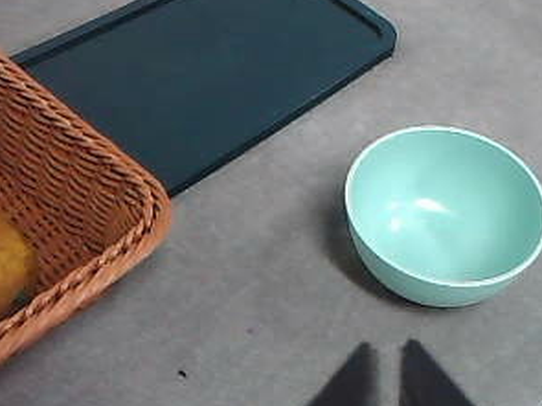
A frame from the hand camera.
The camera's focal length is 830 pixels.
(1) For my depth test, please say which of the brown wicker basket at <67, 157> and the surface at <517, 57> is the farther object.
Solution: The surface at <517, 57>.
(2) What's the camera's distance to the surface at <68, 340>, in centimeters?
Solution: Approximately 47.2 centimeters.
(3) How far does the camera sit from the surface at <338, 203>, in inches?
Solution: Approximately 21.2 inches.
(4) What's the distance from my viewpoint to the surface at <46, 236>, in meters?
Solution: Approximately 0.505 meters.
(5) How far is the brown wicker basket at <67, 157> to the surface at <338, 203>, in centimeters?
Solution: Approximately 16.6 centimeters.
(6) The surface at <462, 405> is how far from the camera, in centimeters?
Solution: Approximately 10.1 centimeters.
